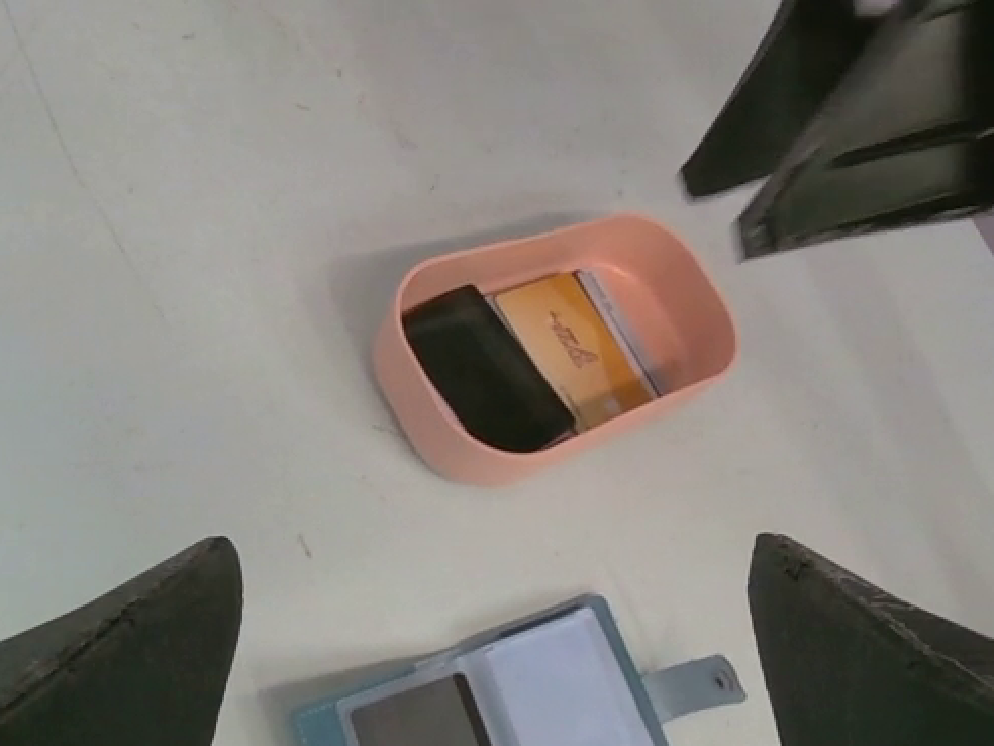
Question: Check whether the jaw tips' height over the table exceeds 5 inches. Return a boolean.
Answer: true

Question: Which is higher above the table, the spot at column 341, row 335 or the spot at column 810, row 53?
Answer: the spot at column 810, row 53

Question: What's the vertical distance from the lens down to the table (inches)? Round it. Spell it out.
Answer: thirteen inches

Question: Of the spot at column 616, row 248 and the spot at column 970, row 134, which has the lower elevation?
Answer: the spot at column 616, row 248

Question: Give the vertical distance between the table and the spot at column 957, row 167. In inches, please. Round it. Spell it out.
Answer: eight inches

